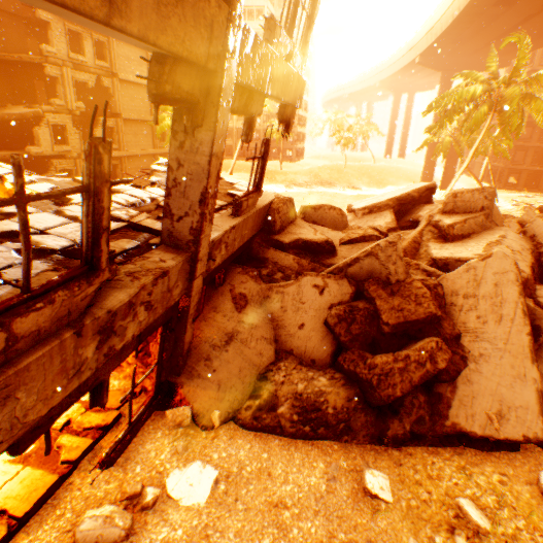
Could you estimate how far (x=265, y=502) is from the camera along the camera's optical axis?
453 centimetres

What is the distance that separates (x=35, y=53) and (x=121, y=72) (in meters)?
11.6

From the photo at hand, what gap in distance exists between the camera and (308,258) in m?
8.29

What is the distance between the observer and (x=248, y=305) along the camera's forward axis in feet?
22.9

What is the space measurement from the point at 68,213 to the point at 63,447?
3.36 m

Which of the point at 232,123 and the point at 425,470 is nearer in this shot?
the point at 425,470

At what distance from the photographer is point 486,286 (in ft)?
20.2

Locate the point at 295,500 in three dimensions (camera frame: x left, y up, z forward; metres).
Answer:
(-0.33, -3.01, 4.56)

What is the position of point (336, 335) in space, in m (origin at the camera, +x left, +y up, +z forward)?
(-1.21, -1.15, 6.10)

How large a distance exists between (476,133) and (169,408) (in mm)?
41483

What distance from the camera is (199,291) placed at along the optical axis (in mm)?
5303

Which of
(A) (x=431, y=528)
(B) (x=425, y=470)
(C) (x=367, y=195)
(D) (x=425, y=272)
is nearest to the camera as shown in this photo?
(A) (x=431, y=528)

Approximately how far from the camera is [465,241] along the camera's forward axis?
9610 millimetres

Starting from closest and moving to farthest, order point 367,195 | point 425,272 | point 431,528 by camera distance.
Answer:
point 431,528 → point 425,272 → point 367,195

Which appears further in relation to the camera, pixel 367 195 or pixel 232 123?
pixel 232 123

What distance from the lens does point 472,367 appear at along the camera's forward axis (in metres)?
5.63

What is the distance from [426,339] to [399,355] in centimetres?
56

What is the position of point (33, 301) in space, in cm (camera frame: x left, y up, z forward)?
(179, -21, 260)

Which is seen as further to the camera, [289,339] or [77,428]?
[289,339]

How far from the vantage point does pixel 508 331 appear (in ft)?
18.8

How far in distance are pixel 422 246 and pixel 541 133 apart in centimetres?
5348

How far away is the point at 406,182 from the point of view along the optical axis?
55046 millimetres

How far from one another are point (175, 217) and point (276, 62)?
11.0ft
